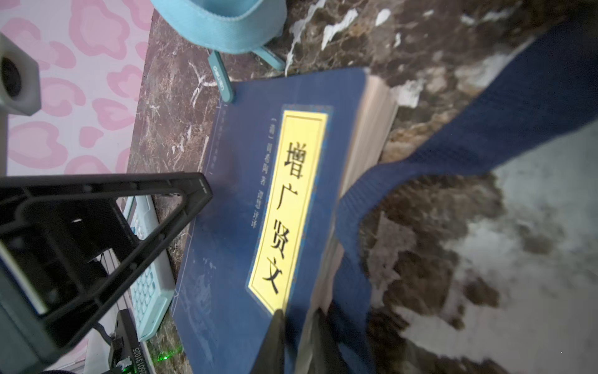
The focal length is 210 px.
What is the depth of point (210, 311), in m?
0.135
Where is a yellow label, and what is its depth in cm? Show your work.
Pixel: (304, 125)
Endpoints: (266, 307), (306, 112)
Size in the image = √((306 - 266)² + (307 - 112)²) = 199 px
Actual size ≈ 8.8 cm
Distance = focal length × actual size / size in the image = 210 × 8.8 / 199 = 9.3 cm
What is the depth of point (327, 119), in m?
0.087
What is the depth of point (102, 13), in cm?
35.9
